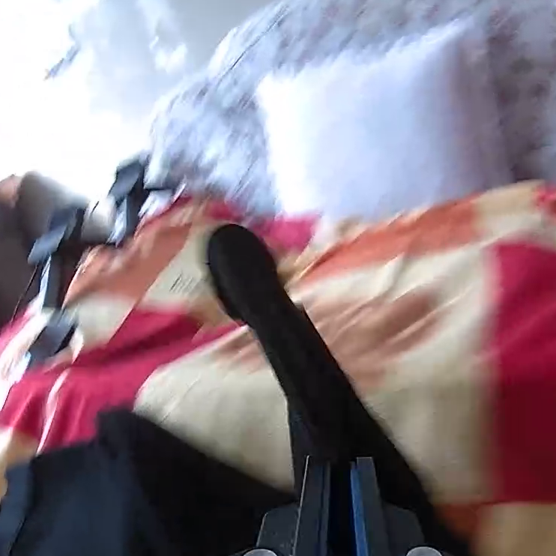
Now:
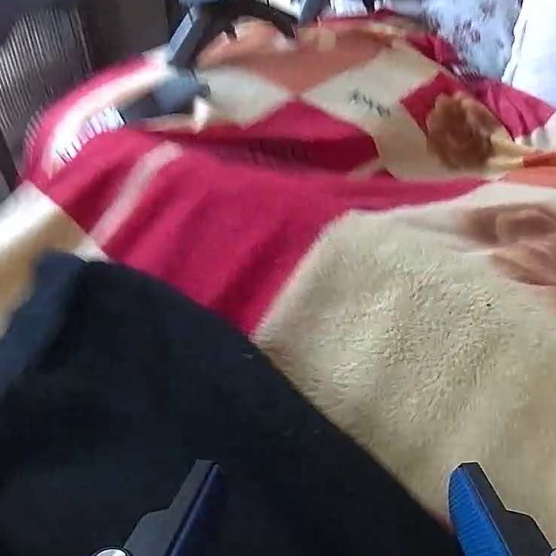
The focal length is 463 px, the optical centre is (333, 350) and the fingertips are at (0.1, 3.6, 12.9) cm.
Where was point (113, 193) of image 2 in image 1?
[42, 413]
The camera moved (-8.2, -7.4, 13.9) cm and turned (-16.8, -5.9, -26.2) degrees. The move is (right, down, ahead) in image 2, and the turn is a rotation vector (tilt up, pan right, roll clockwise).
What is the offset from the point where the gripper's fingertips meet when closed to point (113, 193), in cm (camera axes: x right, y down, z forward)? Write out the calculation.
In image 1: (42, 413)
Lens distortion: too large to triangulate
Depth ≈ 22.7 cm
Right of the camera ≈ -12.3 cm
Down from the camera ≈ -8.8 cm
From the fingertips = (right, down, depth) − fingertips = (-12.3, -8.8, 22.7) − (0.1, 3.6, 12.9) = (-12.4, -12.4, 9.8) cm
If I closed now, would that point be between the fingertips? no
